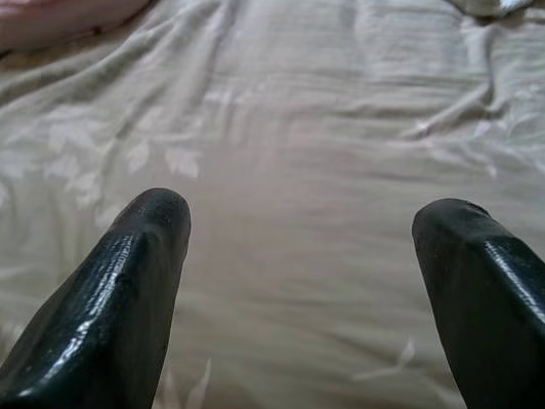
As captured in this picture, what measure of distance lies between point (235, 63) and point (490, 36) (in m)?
0.33

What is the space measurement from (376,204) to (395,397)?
154 millimetres

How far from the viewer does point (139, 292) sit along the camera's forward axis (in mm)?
66

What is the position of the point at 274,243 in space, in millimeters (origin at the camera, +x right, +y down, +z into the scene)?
(1, 31, 336)

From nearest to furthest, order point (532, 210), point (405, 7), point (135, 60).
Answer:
point (532, 210) < point (135, 60) < point (405, 7)

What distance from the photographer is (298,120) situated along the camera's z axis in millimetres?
419

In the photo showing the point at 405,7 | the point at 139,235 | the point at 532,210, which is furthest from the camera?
the point at 405,7

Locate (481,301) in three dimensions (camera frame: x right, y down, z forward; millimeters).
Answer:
(36, 17, 72)

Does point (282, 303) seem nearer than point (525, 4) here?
Yes

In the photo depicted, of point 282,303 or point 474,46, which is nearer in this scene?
point 282,303

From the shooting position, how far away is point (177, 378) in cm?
27.9

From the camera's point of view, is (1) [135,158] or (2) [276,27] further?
(2) [276,27]

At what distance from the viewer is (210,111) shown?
1.382ft

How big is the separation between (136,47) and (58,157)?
0.17 metres

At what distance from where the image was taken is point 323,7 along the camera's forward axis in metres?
0.54

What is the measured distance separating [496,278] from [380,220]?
0.29 m

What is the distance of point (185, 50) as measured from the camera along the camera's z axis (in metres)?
0.47

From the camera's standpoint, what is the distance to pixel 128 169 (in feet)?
1.23

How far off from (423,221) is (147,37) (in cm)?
46.7

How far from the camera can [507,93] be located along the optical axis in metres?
0.46

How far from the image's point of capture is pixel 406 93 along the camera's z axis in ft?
1.48

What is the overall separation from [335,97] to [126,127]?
218 mm

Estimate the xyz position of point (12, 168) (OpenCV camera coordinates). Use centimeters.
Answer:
(-23.4, -3.2, 36.7)
